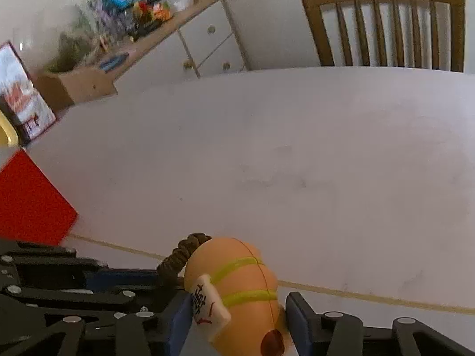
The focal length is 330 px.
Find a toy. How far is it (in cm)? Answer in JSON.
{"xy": [238, 312], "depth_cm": 13.0}
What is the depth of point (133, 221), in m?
0.312
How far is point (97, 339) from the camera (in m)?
0.081
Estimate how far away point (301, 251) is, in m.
0.229
